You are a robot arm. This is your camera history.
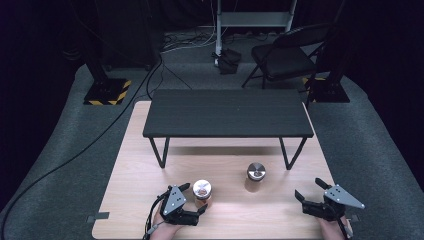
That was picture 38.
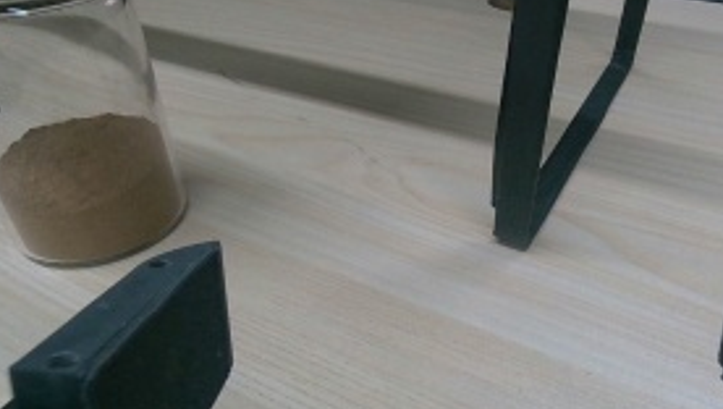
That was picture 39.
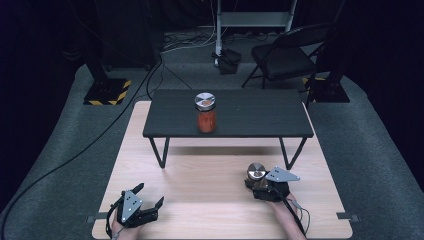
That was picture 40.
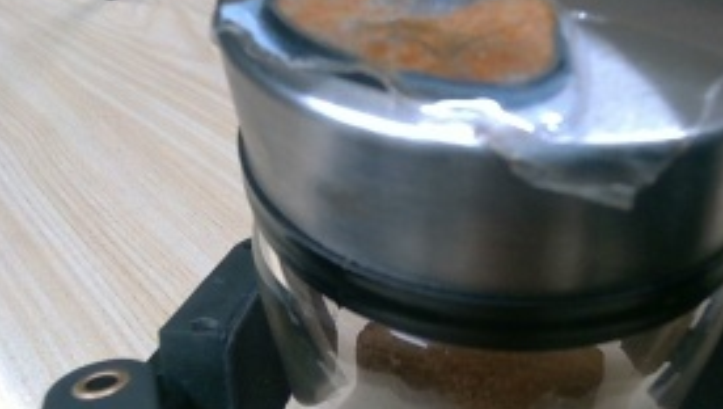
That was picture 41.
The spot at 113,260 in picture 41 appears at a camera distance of 19.8cm.
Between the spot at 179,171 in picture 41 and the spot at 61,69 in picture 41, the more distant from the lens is the spot at 61,69 in picture 41.
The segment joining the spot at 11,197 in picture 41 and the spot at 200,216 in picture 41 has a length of 7.8cm.
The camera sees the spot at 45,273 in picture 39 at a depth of 14.6cm.
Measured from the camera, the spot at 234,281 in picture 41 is 8.2cm away.
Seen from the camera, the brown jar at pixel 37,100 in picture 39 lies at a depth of 12.8cm.
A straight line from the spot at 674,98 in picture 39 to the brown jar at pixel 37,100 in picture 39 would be 21.9cm long.
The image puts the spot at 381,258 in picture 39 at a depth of 14.5cm.
